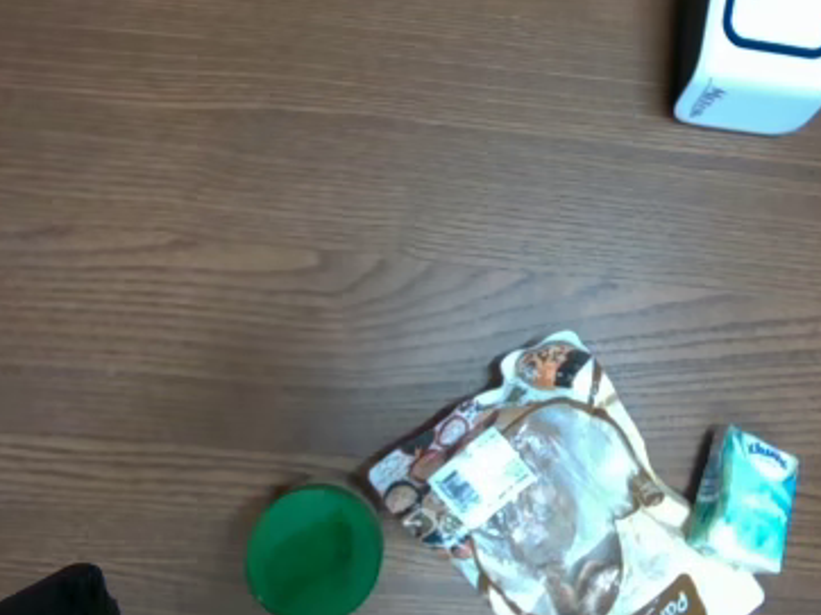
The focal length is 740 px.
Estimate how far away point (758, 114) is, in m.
0.47
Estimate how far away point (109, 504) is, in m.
0.42
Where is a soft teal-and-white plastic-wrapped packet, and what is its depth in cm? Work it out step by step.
Position in the image: (751, 473)
Edges: (730, 560), (764, 440)
Span in the image = sqrt((764 - 730)^2 + (560 - 440)^2) = 125 px
Real span ≈ 7.5 cm
Distance from the camera = focal length * real span / span in the image = 740 * 7.5 / 125 = 44.4 cm
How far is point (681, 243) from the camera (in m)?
0.48
